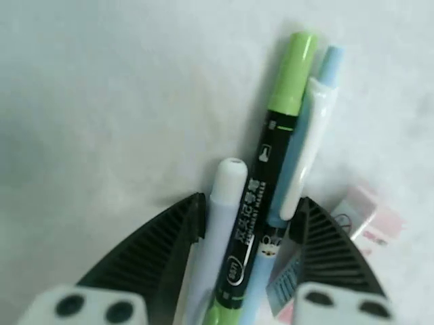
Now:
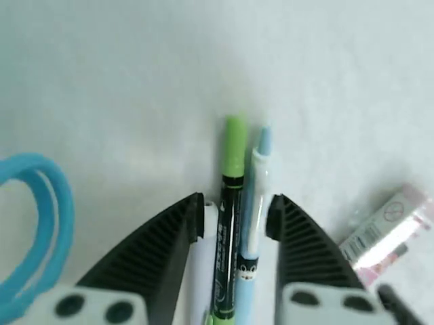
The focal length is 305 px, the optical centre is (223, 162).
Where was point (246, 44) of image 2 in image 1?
[126, 35]
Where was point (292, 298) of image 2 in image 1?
on the gripper
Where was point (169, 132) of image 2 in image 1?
[54, 151]
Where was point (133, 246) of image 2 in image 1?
on the gripper
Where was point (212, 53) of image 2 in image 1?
[87, 50]
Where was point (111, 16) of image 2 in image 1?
out of view
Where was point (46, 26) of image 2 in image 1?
out of view
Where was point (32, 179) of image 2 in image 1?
out of view
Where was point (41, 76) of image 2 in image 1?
out of view
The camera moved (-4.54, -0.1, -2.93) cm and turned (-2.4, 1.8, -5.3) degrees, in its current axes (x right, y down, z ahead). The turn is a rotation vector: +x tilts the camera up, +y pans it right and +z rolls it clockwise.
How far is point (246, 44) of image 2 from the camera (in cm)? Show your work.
Same point in image 1: (126, 35)
Lens distortion: small
Without the rotation = (126, 35) rotated by (2.4, -1.8, 5.3) degrees = (127, 9)
Disparity in x = 127 - 246 = -119 px
Pixels from centre = 127 - 223 = -96 px
Depth = (focal length * move right - pixels from centre * move ahead) / disparity = (305 * (-4.54) - (-96) * (-2.93)) / (-119) = (-1384.7 - 281.28) / (-119) = -1665.98 / (-119) = 14.0 cm
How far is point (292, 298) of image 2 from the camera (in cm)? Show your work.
Same point in image 1: it moves with the camera, so can't triangulate
Depth ≈ 7.4 cm
